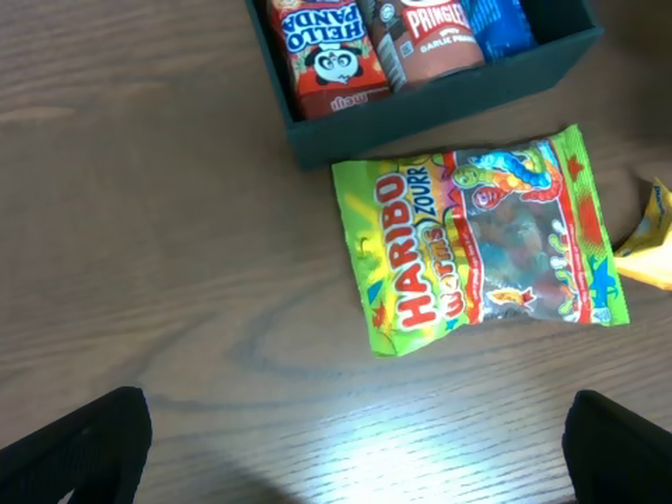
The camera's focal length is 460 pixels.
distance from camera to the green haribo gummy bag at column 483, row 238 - 12 inches.
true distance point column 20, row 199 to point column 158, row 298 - 5 inches.
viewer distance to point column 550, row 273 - 12 inches.
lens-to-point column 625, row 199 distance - 13 inches.
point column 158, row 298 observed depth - 13 inches.
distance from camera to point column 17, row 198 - 14 inches.
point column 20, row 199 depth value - 14 inches.
